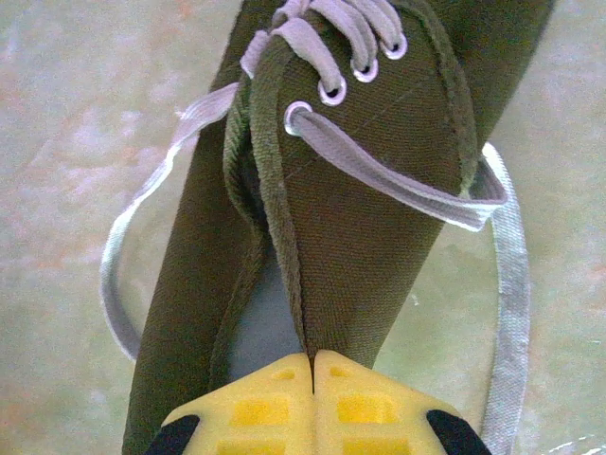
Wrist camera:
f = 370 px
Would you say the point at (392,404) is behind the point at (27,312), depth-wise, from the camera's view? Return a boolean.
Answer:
False
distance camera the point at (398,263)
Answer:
118 mm
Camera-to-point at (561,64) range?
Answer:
142 mm
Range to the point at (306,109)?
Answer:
106 mm
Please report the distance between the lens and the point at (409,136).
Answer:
118 mm
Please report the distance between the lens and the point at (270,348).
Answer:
112 mm
